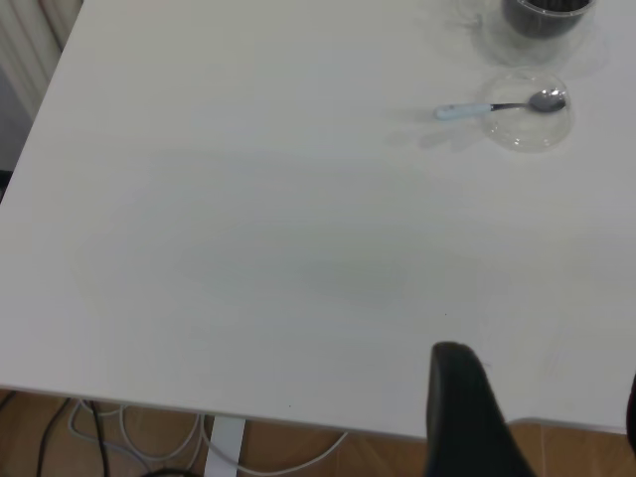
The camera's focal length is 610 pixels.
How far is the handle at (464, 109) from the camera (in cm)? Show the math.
Physical span ≈ 5.5 cm
Endpoints: (434, 114), (491, 106)
Span in pixels = √((491 - 434)² + (114 - 106)²) = 58 px
Distance = focal length × physical span / span in pixels = 610 × 5.5 / 58 = 57.8 cm
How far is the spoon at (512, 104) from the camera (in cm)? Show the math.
Physical span ≈ 12.7 cm
Endpoints: (433, 114), (566, 99)
Span in pixels = √((566 - 433)² + (114 - 99)²) = 134 px
Distance = focal length × physical span / span in pixels = 610 × 12.7 / 134 = 57.8 cm
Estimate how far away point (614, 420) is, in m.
0.46
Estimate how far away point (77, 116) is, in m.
0.56
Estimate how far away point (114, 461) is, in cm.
133.1
